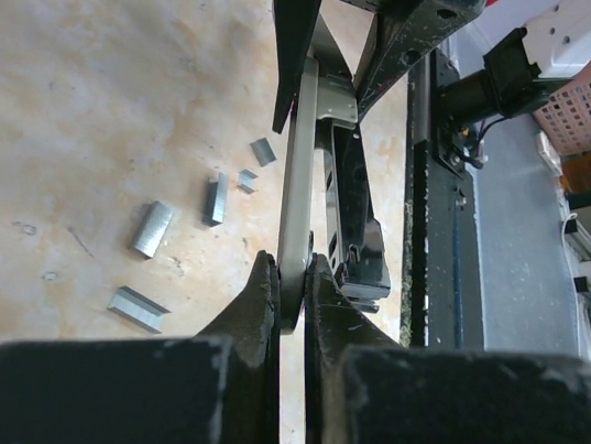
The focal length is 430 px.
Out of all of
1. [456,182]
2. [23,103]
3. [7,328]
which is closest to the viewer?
[7,328]

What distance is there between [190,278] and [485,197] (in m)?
0.493

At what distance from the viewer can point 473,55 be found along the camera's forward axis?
759mm

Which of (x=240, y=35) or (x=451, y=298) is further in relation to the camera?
(x=451, y=298)

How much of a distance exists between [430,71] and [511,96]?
0.126m

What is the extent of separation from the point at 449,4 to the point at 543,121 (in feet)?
2.991

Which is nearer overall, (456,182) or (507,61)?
(507,61)

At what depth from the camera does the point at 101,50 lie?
249 mm

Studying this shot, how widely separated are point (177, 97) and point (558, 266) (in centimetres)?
76.1

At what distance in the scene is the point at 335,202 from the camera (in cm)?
17.0

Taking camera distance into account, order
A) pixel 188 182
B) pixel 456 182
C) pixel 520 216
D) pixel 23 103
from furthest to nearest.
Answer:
1. pixel 520 216
2. pixel 456 182
3. pixel 188 182
4. pixel 23 103

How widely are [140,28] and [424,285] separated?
348 millimetres

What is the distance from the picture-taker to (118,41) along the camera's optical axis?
0.847 feet

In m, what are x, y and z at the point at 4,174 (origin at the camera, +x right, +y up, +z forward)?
(-0.137, 0.022, 0.199)

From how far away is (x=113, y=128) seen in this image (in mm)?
243

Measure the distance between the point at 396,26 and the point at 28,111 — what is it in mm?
183

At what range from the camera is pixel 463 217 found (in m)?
0.539

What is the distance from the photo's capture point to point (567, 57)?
43.2 cm

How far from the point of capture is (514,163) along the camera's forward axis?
74.6 centimetres

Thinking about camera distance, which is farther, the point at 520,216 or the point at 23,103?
the point at 520,216

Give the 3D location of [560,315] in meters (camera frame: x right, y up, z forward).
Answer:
(0.441, -0.156, 0.715)

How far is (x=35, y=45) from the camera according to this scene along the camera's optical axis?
0.222 metres

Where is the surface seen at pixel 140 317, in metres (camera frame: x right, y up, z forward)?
(-0.082, -0.051, 0.228)
